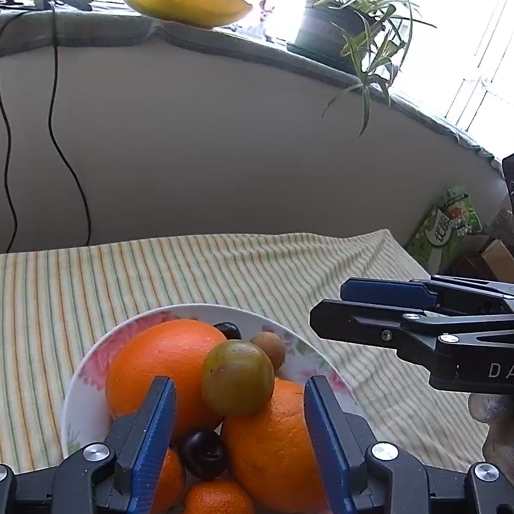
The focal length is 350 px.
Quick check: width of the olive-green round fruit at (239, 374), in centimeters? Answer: About 3.1 cm.
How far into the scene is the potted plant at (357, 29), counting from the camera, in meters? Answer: Looks like 0.370 m.
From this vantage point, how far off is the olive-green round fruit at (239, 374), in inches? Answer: Maybe 5.6 in.
